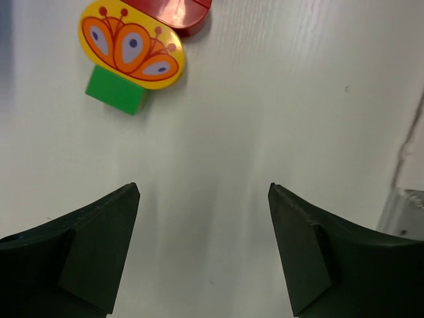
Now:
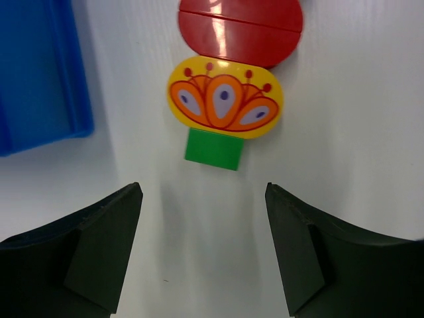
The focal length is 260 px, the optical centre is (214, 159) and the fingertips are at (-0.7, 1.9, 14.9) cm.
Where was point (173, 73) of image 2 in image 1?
[89, 8]
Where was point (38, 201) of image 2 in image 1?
out of view
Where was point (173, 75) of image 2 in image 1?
[88, 9]
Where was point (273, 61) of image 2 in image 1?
[182, 25]
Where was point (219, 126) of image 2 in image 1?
[124, 70]
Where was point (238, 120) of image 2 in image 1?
[141, 69]
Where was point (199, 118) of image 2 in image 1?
[106, 57]
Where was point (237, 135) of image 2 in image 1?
[138, 82]
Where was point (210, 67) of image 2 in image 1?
[124, 13]
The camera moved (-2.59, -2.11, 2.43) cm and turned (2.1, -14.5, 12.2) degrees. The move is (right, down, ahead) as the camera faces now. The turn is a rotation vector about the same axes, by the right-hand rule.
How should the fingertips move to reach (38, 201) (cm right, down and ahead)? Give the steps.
In image 1: out of view, so can't triangulate
Depth ≈ 20.7 cm
Right of the camera ≈ -14.2 cm
Down from the camera ≈ 3.4 cm
Offset = (right, down, depth) − fingertips = (-14.2, 3.4, 20.7) − (-0.7, 1.9, 14.9) = (-13.5, 1.5, 5.8) cm
If I closed now, would that point be between the fingertips? no
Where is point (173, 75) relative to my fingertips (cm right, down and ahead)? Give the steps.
In image 1: (88, 9)
Lens distortion: small
Corrected for the turn = (88, 9) rotated by (-2.1, 14.5, -12.2) degrees = (139, 55)
Parallax in x = 139 − 173 = -34 px
Pixels from centre = 139 − 214 = -75 px
Depth = (focal length × move right − pixels from centre × move ahead) ÷ parallax = (260 × (-2.59) − (-75) × 2.43) ÷ (-34) = (-673.4 − (-182.25)) ÷ (-34) = -491.15 ÷ (-34) = 14.4 cm
Right of the camera = (x − centre x) × depth ÷ focal length = (173 − 214) × 14.4 ÷ 260 = -2.3 cm
Down from the camera = (y − centre y) × depth ÷ focal length = (75 − 159) × 14.4 ÷ 260 = -4.7 cm
Offset = (right, down, depth) − fingertips = (-2.3, -4.7, 14.4) − (-0.7, 1.9, 14.9) = (-1.6, -6.6, -0.5) cm
If I closed now, would that point be between the fingertips? no
